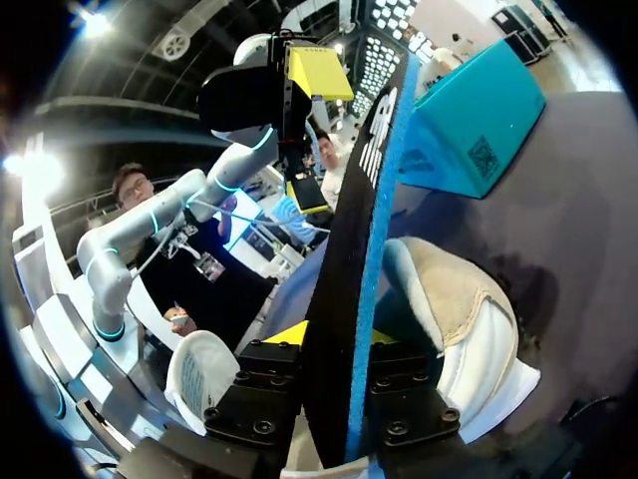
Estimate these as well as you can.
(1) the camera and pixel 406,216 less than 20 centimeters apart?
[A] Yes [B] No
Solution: [B]
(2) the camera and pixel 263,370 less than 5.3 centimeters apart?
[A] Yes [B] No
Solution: [B]
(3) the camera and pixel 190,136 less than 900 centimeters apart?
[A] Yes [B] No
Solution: [A]
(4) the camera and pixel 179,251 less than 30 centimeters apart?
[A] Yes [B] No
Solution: [B]
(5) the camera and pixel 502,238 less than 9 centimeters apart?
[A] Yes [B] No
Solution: [B]
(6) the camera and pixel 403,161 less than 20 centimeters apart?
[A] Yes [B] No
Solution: [B]
